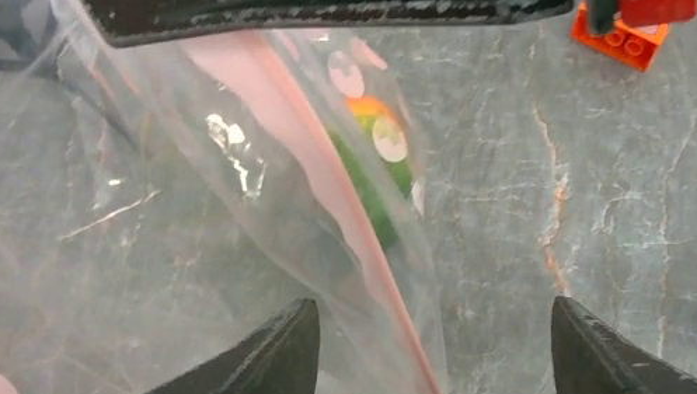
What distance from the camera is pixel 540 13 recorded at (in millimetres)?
75

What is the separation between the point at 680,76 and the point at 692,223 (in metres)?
0.122

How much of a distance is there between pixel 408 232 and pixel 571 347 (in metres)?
0.280

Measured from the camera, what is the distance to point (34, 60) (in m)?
0.485

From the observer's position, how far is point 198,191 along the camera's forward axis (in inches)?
16.71

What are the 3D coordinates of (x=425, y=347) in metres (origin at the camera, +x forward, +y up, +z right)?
(0.360, -0.091, 0.047)

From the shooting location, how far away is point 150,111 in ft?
1.484

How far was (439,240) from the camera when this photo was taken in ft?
1.280

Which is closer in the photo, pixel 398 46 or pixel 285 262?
pixel 285 262

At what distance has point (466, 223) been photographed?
39.3 centimetres

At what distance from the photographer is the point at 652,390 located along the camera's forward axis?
0.081m

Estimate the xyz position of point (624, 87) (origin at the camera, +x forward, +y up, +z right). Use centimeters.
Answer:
(42.8, 8.2, 20.4)

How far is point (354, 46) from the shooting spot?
0.459 m

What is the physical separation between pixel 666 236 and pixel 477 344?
0.483 feet

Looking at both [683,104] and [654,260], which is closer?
[654,260]

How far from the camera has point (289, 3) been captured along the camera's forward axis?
0.093 meters

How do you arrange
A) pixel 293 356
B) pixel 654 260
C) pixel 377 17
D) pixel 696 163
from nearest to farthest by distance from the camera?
pixel 377 17 → pixel 293 356 → pixel 654 260 → pixel 696 163

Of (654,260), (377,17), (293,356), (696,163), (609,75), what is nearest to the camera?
(377,17)

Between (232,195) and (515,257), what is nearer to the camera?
(515,257)

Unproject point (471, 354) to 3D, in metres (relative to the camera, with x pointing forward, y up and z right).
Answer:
(0.355, -0.095, 0.075)

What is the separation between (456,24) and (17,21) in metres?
0.506

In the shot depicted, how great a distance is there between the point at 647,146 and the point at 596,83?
6.1cm

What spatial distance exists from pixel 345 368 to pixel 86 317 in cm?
16.3
